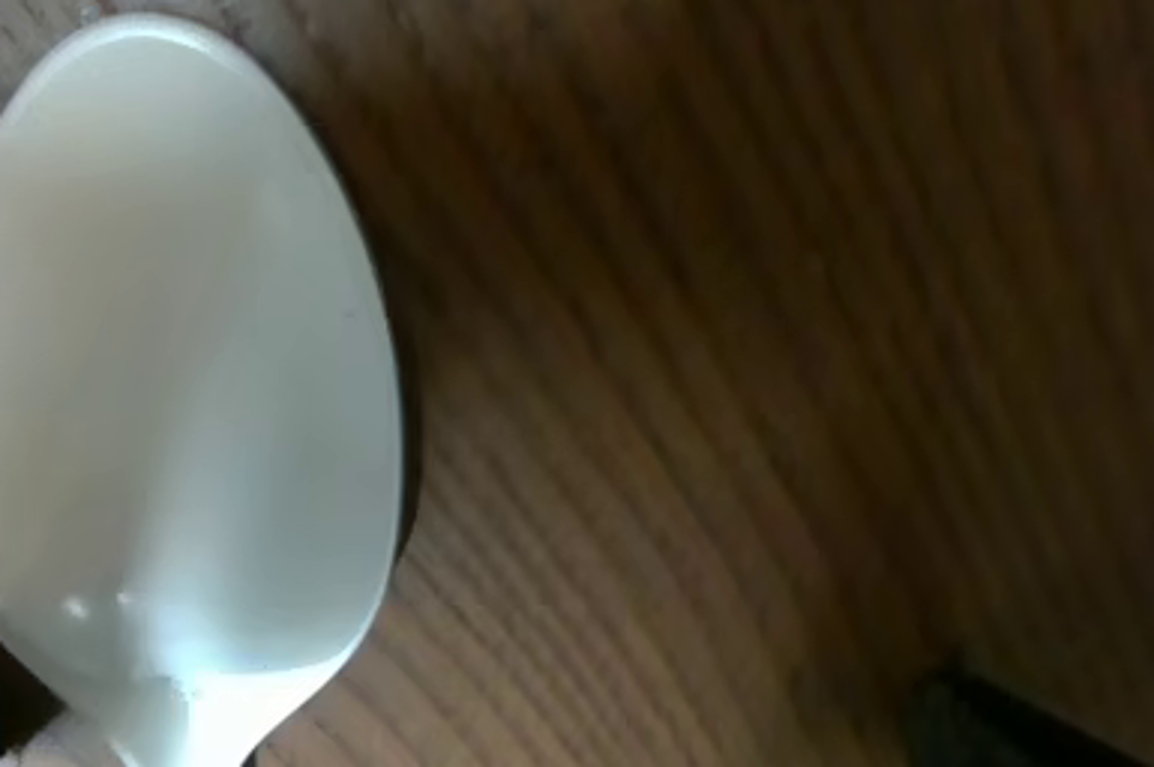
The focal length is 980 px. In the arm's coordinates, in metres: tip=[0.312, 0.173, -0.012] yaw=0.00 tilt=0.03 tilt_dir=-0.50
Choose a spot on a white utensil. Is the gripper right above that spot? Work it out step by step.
White utensil: at (166, 405)
Where the gripper would land: (432, 712)
Error right in the image: about -0.022 m
Error up in the image: about 0.035 m
Image right, in the arm's axes = (cos(yaw), sin(yaw)) = (cos(0.00), sin(0.00)) = (1.000, 0.000)
Image up, in the arm's axes = (-sin(yaw), cos(yaw)) = (0.000, 1.000)
Move = error right * image right + error up * image up = -0.022 * (1.000, 0.000) + 0.035 * (0.000, 1.000) = (-0.022, 0.035) m
Target = tip + move = (0.312, 0.173) + (-0.022, 0.035) = (0.290, 0.208) m
Distance to move = sqrt((-0.022)^2 + 0.035^2) = 0.041 m
Lined up (within 0.02 m)? 0.041 >= 0.02, so no
